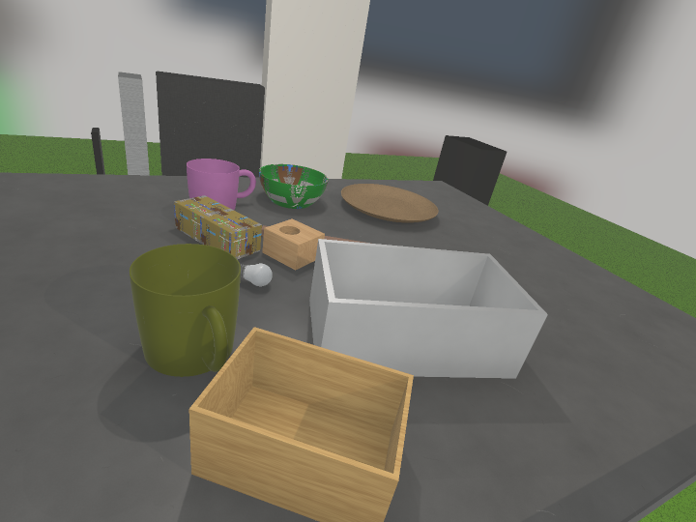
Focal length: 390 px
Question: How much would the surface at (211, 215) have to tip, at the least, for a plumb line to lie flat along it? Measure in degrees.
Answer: 89°.

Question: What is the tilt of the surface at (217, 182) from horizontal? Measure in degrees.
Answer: 88°.

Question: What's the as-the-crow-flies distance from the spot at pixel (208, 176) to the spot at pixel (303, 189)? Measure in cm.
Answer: 15.8 centimetres.

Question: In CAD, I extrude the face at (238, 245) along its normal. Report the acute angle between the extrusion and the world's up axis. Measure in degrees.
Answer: 90°.

